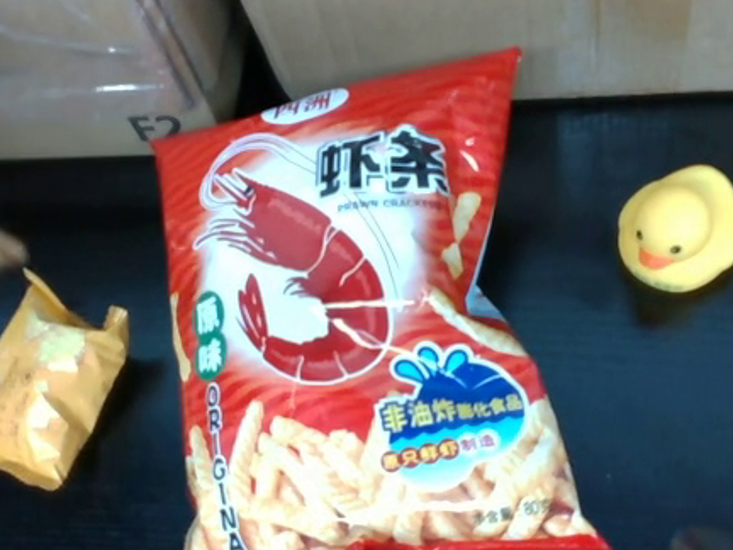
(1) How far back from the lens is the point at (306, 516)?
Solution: It's roughly 35.4 cm from the lens.
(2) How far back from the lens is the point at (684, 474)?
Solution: It's roughly 38.9 cm from the lens.
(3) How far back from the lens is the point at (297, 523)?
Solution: It's roughly 35.5 cm from the lens.
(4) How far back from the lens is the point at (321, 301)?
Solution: It's roughly 37.0 cm from the lens.
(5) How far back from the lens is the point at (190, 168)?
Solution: It's roughly 43.1 cm from the lens.
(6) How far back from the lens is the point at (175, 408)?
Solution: It's roughly 43.9 cm from the lens.
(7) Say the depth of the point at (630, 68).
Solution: Depth: 46.3 cm.
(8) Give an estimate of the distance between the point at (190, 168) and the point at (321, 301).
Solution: It's about 9.9 cm.
